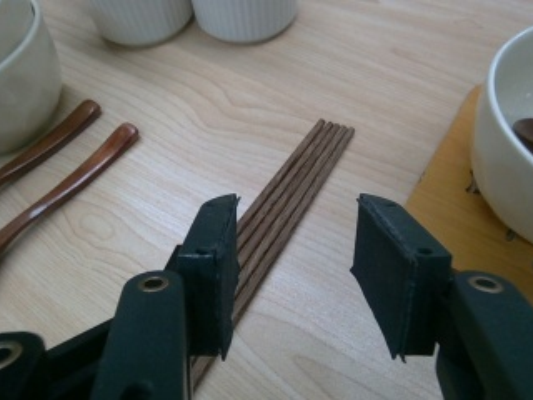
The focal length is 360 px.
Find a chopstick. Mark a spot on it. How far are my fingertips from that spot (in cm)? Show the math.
Where the fingertips would meet: pixel (295, 221), depth ≈ 11.2 cm
Chopstick: pixel (268, 220), depth ≈ 20.1 cm
Forward = object depth - fingertip depth = 20.1 - 11.2 = 8.9 cm
Right of the fingertips ≈ -0.8 cm
Down from the fingertips ≈ 0.5 cm
Total distance = √(forward² + right² + down²) = √(8.9² + (-0.8)² + 0.5²) = 8.9 cm
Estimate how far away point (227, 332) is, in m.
0.082
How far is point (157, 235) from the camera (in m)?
0.205
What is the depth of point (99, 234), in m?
0.208
